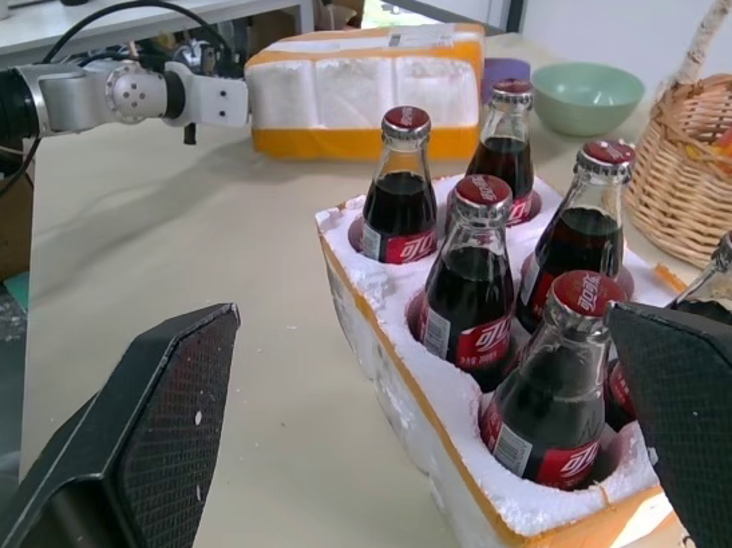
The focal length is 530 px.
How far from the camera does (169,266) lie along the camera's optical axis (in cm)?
47.0

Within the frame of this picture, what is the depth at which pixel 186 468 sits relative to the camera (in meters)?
0.072

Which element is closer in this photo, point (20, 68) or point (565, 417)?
point (565, 417)

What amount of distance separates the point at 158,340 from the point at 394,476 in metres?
0.276

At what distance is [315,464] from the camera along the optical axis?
327 millimetres

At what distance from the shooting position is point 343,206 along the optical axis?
38.0 cm

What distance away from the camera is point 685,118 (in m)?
0.552

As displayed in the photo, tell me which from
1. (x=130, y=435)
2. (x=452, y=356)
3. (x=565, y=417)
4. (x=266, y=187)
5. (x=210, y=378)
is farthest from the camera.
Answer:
(x=266, y=187)

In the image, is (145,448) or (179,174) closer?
(145,448)

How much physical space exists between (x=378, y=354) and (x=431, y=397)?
6.8 cm

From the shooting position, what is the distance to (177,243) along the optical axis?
0.494 metres

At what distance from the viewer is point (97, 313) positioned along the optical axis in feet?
1.412

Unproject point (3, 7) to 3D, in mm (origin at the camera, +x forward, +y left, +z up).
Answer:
(1200, 836, 616)

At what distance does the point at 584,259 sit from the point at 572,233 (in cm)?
1.6

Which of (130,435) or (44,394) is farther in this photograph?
(44,394)

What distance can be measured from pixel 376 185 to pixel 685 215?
0.985 ft

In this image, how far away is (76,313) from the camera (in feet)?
1.414

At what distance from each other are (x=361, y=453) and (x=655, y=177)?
14.24 inches

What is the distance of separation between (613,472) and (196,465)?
211mm

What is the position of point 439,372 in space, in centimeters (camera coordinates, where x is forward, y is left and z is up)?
(26.9, -3.7, -5.0)

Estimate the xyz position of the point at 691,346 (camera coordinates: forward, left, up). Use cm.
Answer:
(7.9, -4.8, -1.1)

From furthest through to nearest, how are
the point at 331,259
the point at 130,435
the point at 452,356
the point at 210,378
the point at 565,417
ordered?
the point at 331,259 → the point at 452,356 → the point at 565,417 → the point at 210,378 → the point at 130,435

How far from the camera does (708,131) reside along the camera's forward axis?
0.563 m
